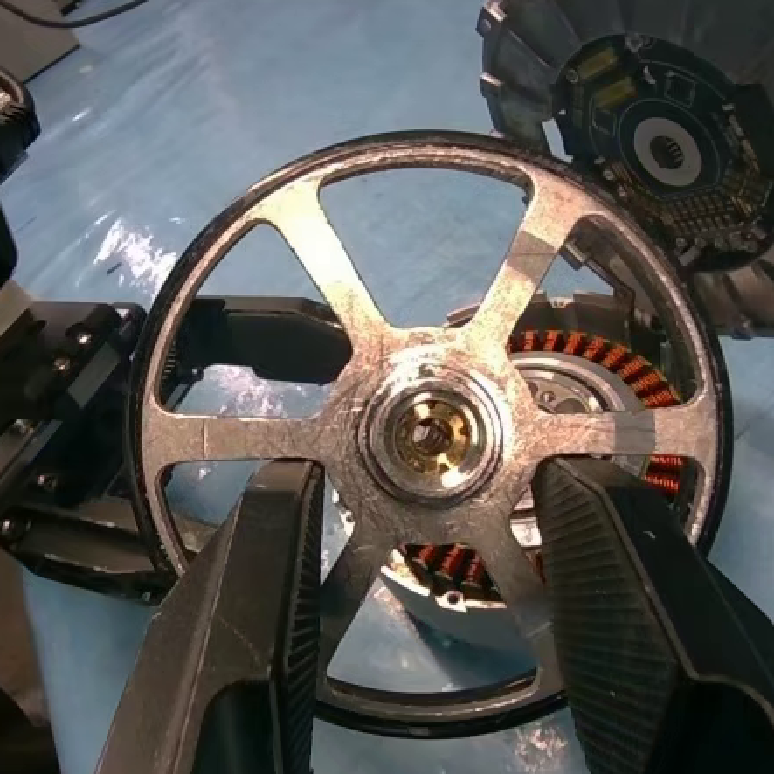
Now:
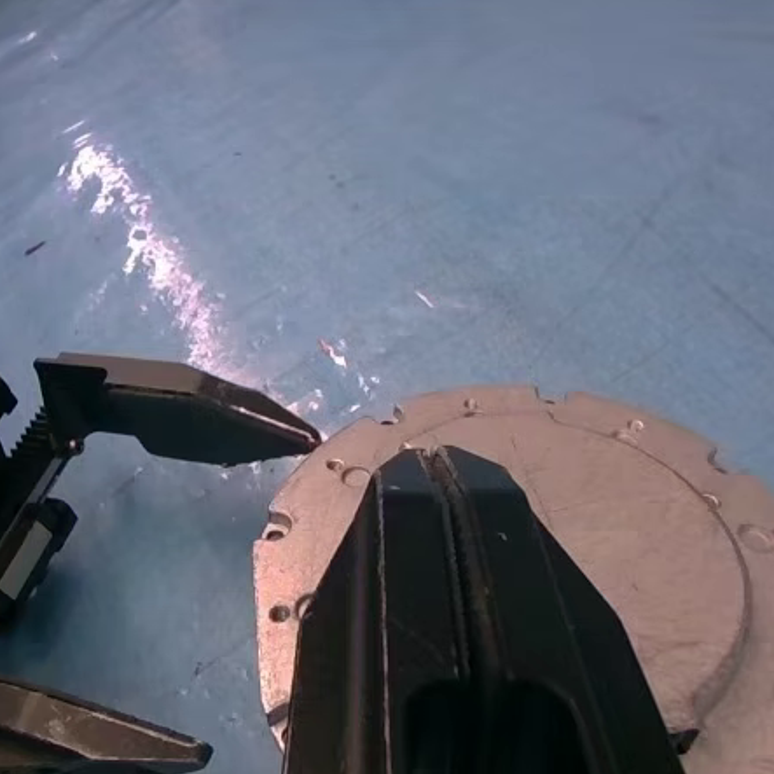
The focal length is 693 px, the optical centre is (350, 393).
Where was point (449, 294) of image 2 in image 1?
[463, 244]
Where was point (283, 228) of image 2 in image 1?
hidden
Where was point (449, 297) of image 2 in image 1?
[463, 247]
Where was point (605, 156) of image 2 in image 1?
hidden
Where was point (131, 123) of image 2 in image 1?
[182, 163]
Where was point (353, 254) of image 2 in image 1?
[381, 229]
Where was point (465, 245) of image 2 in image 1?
[472, 207]
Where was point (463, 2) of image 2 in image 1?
[452, 29]
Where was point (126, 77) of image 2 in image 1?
[172, 130]
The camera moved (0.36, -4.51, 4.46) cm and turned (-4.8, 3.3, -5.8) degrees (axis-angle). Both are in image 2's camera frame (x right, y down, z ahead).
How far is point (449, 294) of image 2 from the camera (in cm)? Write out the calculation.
Match in image 1: (463, 244)
Lens distortion: small
Corrected for the turn = (463, 244) rotated by (4.8, -3.3, 5.8) degrees = (442, 194)
Disparity in y = 194 - 294 = -100 px
Pixels from centre = 194 - 393 = -199 px
Depth = (focal length × move down - pixels from centre × move ahead) / disparity = (693 × (-4.51) - (-199) × 4.46) / (-100) = (-3125.43 - (-887.54)) / (-100) = -2237.89 / (-100) = 22.4 cm
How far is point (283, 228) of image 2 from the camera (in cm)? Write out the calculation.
Match in image 1: hidden, so can't triangulate
Estimated depth ≈ 26.7 cm
